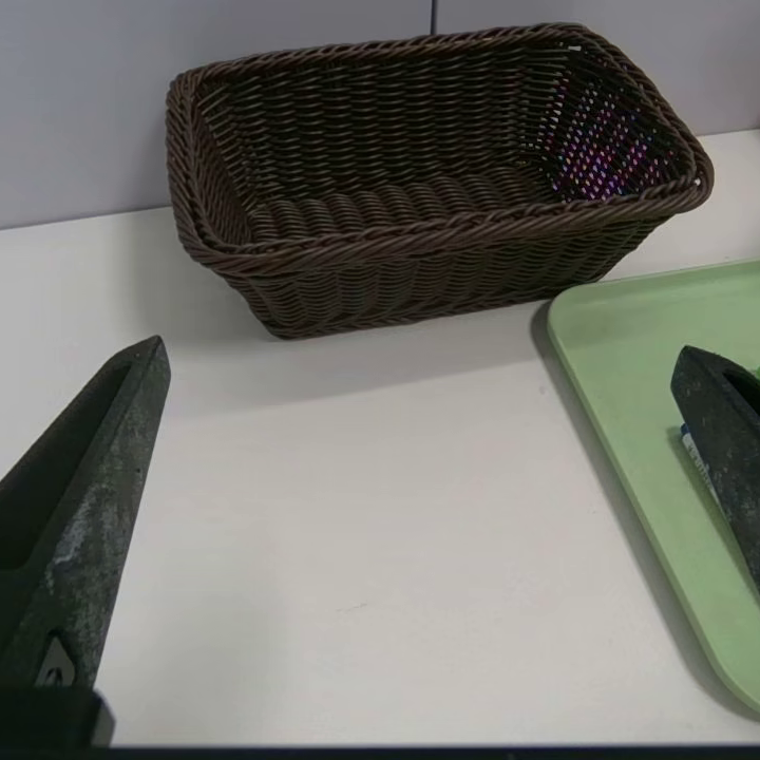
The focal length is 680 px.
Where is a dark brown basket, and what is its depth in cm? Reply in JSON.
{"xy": [421, 177], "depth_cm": 51.9}
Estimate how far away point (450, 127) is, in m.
0.50
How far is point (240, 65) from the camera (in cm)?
44.3
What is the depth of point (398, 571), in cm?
33.5
